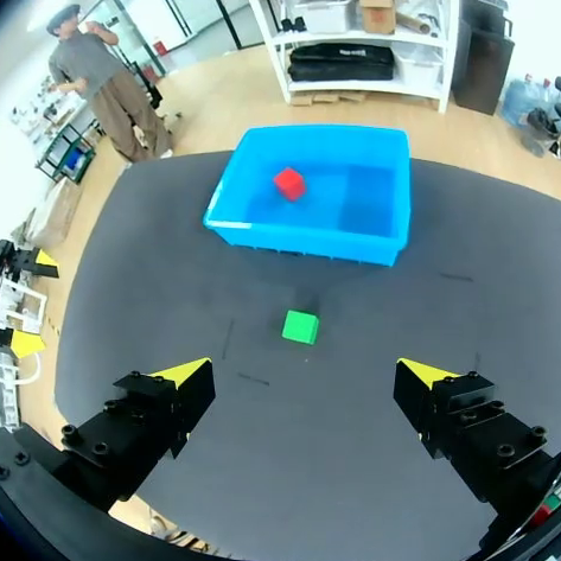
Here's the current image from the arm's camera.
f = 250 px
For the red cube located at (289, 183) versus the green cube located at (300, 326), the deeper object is the red cube.
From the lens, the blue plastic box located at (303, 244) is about eleven inches away.
